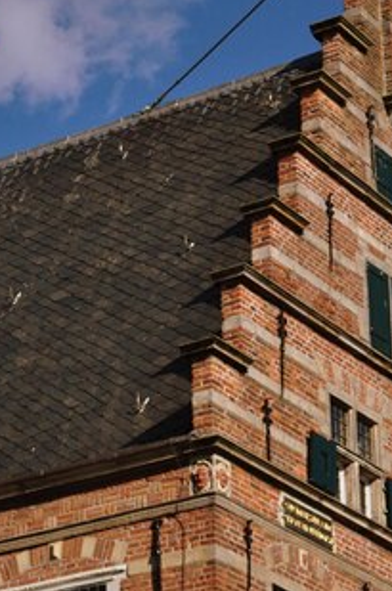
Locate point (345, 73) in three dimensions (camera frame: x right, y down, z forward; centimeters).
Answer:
(181, -269, 2421)

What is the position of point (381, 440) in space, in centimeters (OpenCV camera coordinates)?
(210, 164, 2254)

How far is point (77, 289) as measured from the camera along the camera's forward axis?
23.5m

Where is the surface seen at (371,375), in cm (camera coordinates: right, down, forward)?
(200, 92, 2271)

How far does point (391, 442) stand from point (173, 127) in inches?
224

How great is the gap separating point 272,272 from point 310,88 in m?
2.99

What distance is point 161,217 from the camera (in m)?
24.0

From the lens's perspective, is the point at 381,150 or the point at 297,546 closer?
the point at 297,546

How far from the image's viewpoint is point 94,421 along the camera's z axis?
20871mm

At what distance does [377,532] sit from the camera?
21.5m

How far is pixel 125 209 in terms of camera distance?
24.7 m

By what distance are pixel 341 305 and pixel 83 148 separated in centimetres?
576

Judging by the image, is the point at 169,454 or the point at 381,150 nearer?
the point at 169,454

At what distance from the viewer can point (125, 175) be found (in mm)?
25593

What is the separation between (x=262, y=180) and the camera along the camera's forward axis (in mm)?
23427

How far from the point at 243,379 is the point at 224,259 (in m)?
2.44

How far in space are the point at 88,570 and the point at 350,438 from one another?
3.85 metres

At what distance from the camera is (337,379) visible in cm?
2201

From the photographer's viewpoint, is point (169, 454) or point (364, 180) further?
point (364, 180)

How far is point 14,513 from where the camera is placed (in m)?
20.4

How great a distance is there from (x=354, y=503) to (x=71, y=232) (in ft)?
18.2
